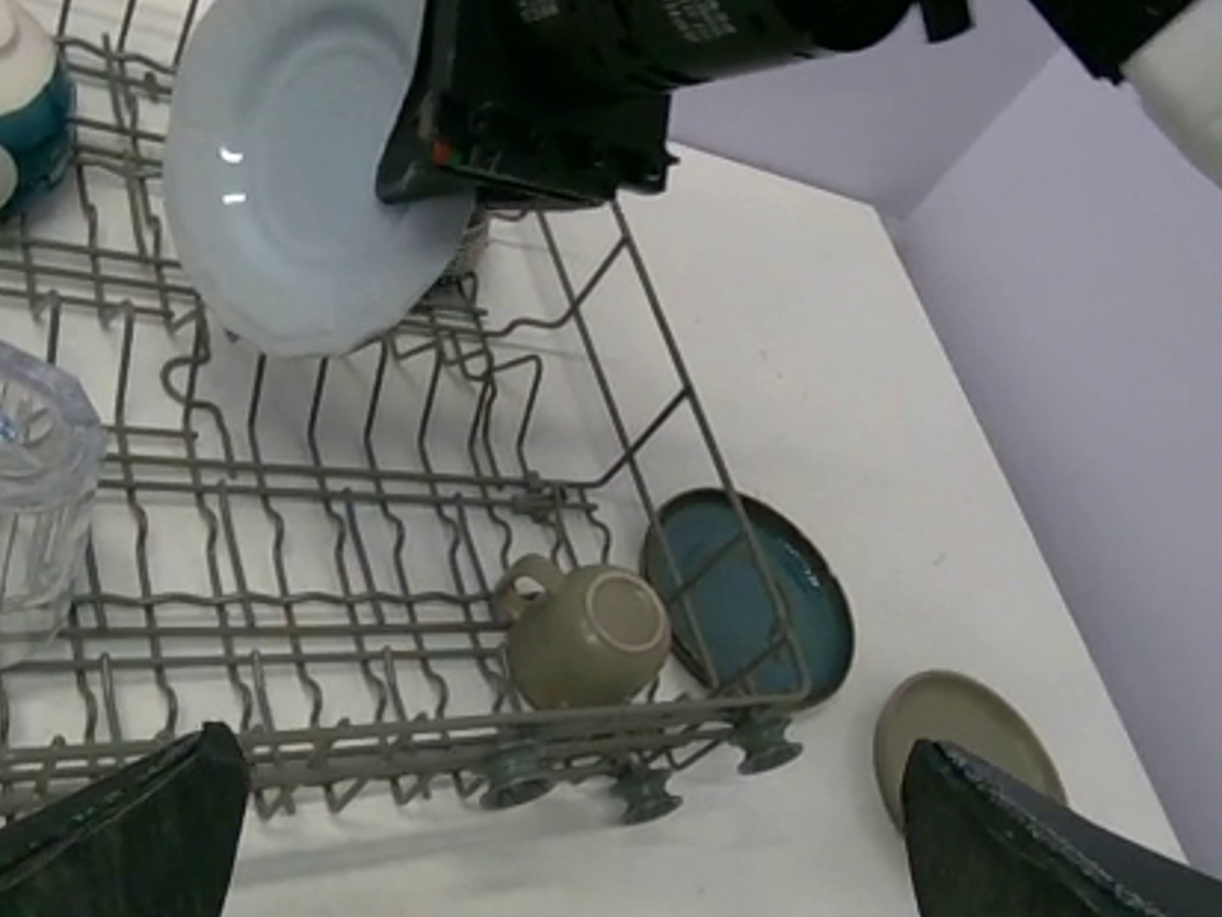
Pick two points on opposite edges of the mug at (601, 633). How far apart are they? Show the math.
Real span ≈ 7.3 cm
Opposite edges: (510, 633), (670, 633)
Span in the image = 670 - 510 = 160 px
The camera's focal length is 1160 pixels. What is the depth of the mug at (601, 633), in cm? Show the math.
Depth = focal length · real span / span in the image = 1160 · 7.3 / 160 = 52.9 cm
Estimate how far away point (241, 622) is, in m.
0.483
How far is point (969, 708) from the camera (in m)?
0.699
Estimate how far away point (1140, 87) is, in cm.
22.7
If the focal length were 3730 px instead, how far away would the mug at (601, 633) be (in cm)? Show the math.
Depth = focal length · real span / span in the image = 3730 · 7.3 / 160 = 170.2 cm
